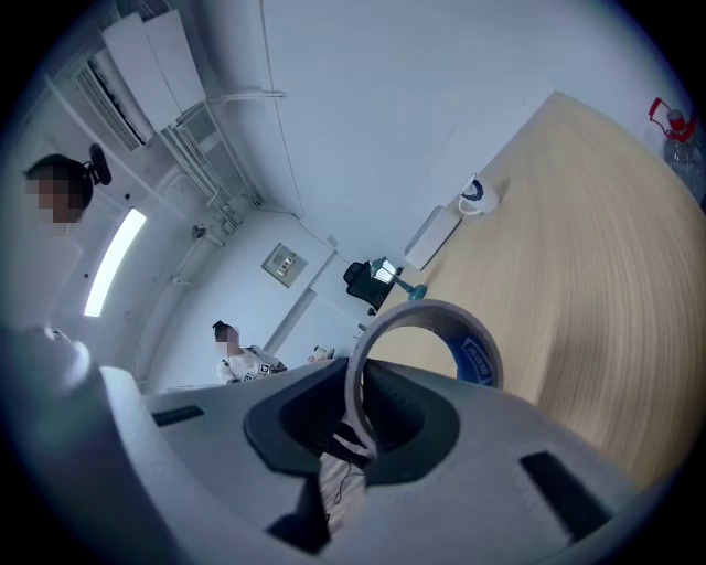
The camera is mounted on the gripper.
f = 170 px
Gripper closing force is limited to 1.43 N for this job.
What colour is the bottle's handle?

Red

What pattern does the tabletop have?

Wood grain

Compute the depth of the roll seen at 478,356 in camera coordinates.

10.0 centimeters.

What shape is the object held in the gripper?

It is a hollow ring, like a short cylinder.

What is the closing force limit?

The closing force limit is 1.43 N.

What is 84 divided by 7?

12

